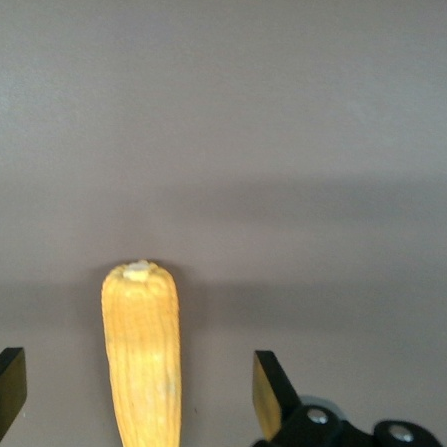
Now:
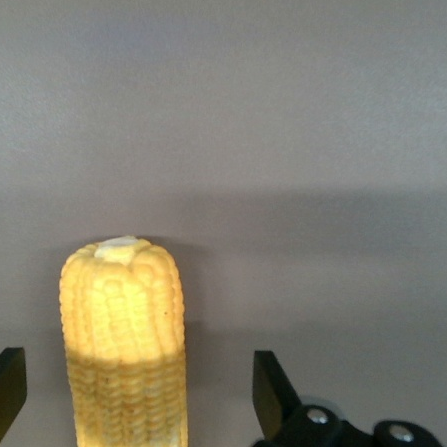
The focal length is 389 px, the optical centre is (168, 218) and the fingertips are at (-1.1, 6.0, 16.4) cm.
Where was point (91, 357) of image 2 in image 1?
[124, 358]
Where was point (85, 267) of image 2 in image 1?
[119, 284]
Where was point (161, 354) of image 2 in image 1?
[166, 356]
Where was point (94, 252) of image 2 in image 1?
[122, 273]
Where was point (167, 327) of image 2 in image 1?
[170, 332]
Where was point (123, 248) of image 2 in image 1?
[141, 271]
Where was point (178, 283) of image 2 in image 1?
[176, 297]
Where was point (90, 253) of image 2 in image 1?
[120, 274]
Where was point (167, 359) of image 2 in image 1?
[170, 361]
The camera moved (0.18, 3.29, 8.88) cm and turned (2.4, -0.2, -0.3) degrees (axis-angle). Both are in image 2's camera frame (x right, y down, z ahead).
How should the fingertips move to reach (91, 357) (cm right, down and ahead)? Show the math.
Match in image 1: (124, 358)
Lens distortion: small
Without the rotation = (124, 358) rotated by (-2.4, 0.2, 0.3) degrees = (124, 376)
Shift in x = 124 − 91 = 33 px
Pixels from centre = 124 − 168 = -44 px
Depth = (focal length × move right − pixels from centre × move ahead) / shift = (389 × 0.18 − (-44) × 8.88) / 33 = (70.02 − (-390.72)) / 33 = 460.74 / 33 = 14.0 cm
Right of the camera = (x − centre x) × depth / focal length = (91 − 168) × 14.0 / 389 = -2.8 cm
Down from the camera = (y − centre y) × depth / focal length = (357 − 218) × 14.0 / 389 = 5.0 cm
Offset = (right, down, depth) − fingertips = (-2.8, 5.0, 14.0) − (-1.1, 6.0, 16.4) = (-1.7, -1.0, -2.4) cm
Between the fingers? maybe
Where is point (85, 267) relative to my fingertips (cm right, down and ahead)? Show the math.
Match in image 1: (119, 284)
Lens distortion: small
Without the rotation = (119, 284) rotated by (-2.4, 0.2, 0.3) degrees = (120, 301)
Shift in x = 120 − 85 = 35 px
Pixels from centre = 120 − 168 = -48 px
Depth = (focal length × move right − pixels from centre × move ahead) / shift = (389 × 0.18 − (-48) × 8.88) / 35 = (70.02 − (-426.24)) / 35 = 496.26 / 35 = 14.2 cm
Right of the camera = (x − centre x) × depth / focal length = (85 − 168) × 14.2 / 389 = -3.0 cm
Down from the camera = (y − centre y) × depth / focal length = (267 − 218) × 14.2 / 389 = 1.8 cm
Offset = (right, down, depth) − fingertips = (-3.0, 1.8, 14.2) − (-1.1, 6.0, 16.4) = (-1.9, -4.2, -2.2) cm
Between the fingers? no
